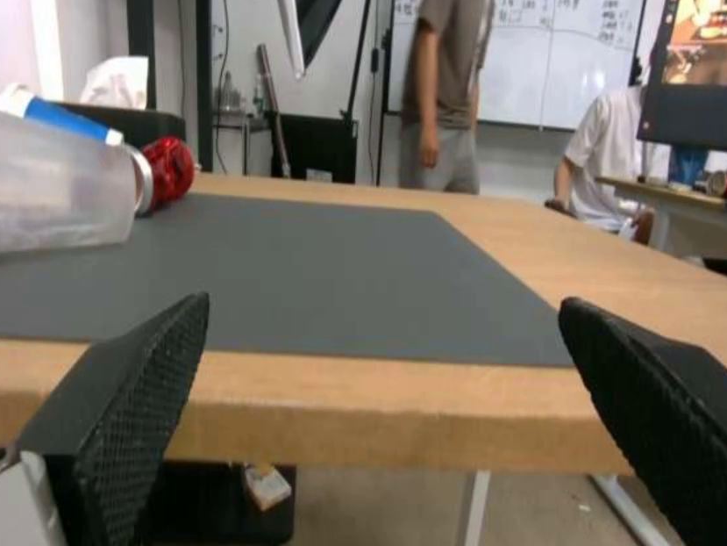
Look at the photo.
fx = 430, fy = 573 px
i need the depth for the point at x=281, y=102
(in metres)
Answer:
2.702 m
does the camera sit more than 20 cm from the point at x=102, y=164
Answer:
yes
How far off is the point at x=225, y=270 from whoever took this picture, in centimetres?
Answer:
29.5 cm
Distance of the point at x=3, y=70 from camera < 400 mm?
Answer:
no
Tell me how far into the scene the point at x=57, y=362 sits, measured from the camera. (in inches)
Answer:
6.8 in
